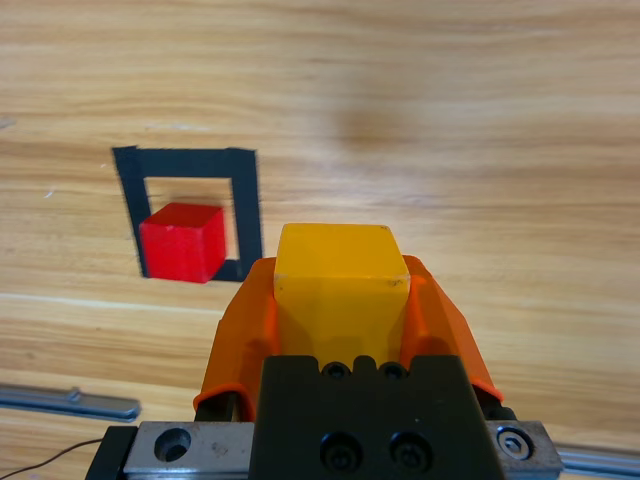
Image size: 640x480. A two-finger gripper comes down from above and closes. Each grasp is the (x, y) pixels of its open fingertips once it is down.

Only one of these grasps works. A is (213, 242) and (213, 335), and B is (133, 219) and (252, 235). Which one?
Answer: B

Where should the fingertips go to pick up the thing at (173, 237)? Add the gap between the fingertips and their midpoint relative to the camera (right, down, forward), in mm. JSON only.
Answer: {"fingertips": [[188, 176], [197, 285]], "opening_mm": 85, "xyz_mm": [-89, -9, 275]}

